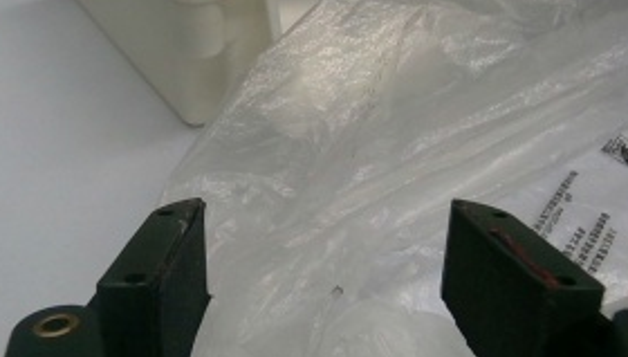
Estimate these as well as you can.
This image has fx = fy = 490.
The surface at x=588, y=176 farther than the surface at x=543, y=108 by? Reply in plain English.
Answer: 5.1 cm more distance.
Could you estimate how far the surface at x=308, y=93 is from the camera? Reply in plain English.
Answer: I'd estimate 15.2 cm.
From where this photo was taken, how far away is the bag at x=431, y=165? Reply in plain English.
Answer: It's roughly 18.1 cm from the lens.
36 cm: is the surface at x=196, y=46 farther than that from the camera? True or false?
Answer: False.
the depth at the surface at x=532, y=337? Reply in plain English.
Answer: Estimated at 7.4 cm.
Depth-wise, which is further back, the surface at x=250, y=59 or the surface at x=290, y=16? Reply in plain English.
Answer: The surface at x=290, y=16.
What distance is there between the bag at x=431, y=165 and the surface at x=588, y=176? Reply in plain English.
Answer: Estimated: 10.8 cm.
Checking: how far is the surface at x=196, y=46 from the surface at x=532, y=337? Reply in plain English.
Answer: About 14.4 cm, straight-line.
